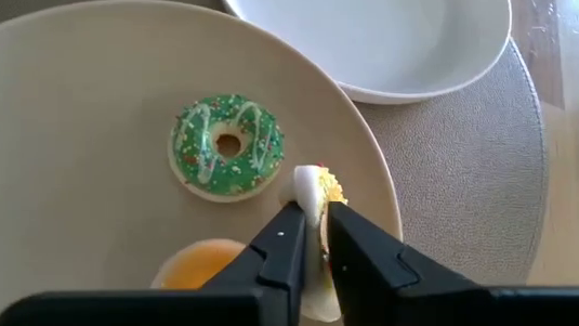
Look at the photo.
Quick check: how far is the yellow-iced donut at 317,193 from point 119,138?
Answer:
10.5 centimetres
Tell me the distance between the camera and the green donut at 226,145.
Answer:
15.7 centimetres
Not the pixel distance, the real one: how far is the green donut at 226,145 from point 118,135?
Answer:
5.1 centimetres
From the camera, how far is the yellow-iced donut at 317,193?
Answer:
10.3 centimetres
is point 118,135 behind point 290,248 depth-wise
True or false?
Answer:
True
